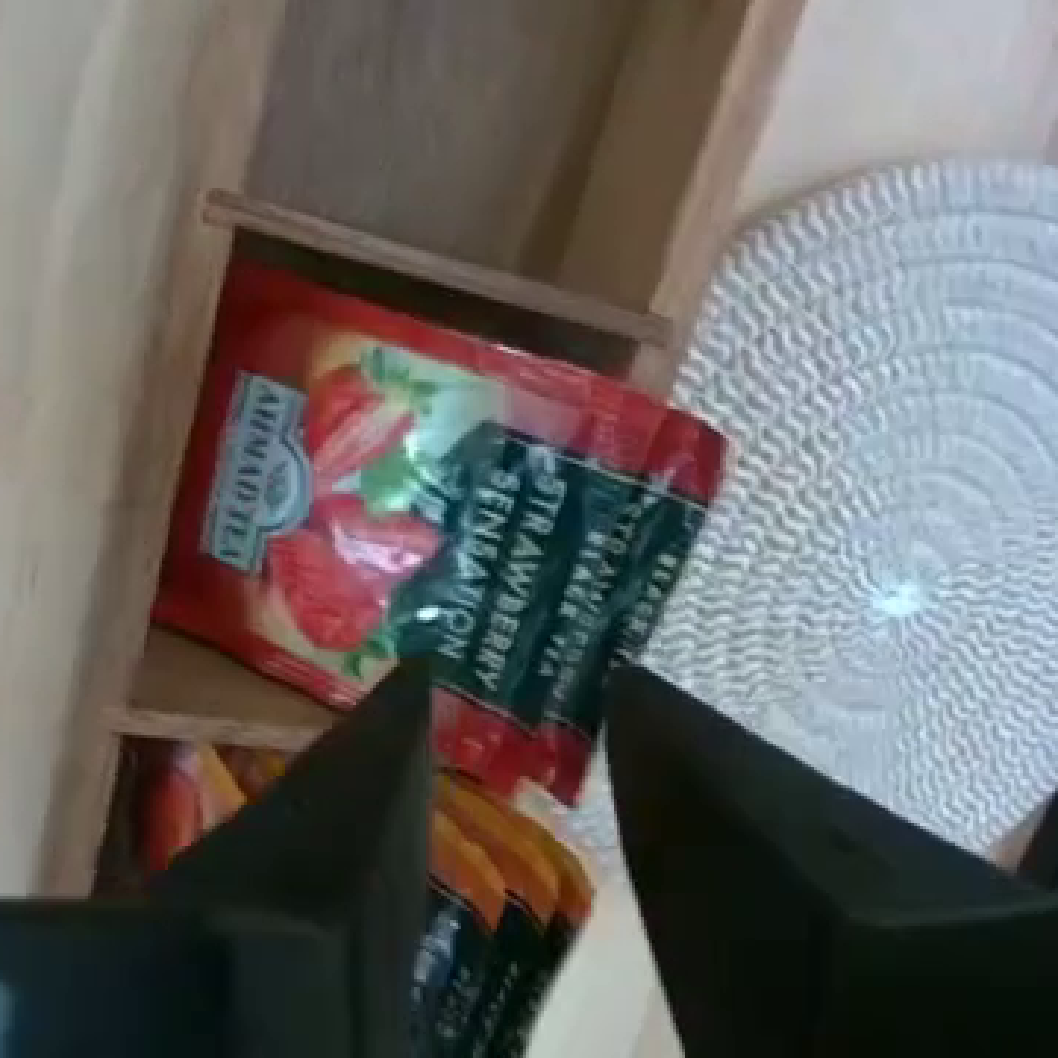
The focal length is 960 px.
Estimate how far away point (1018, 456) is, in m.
0.23
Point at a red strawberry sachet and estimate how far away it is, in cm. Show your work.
Pixel: (442, 509)
Edges: (330, 703), (489, 345)
Apparent size = √((489 - 330)² + (703 - 345)²) = 392 px
Physical size ≈ 6.5 cm
Depth = focal length × physical size / apparent size = 960 × 6.5 / 392 = 15.9 cm
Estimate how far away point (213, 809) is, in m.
0.15
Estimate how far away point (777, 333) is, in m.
0.20
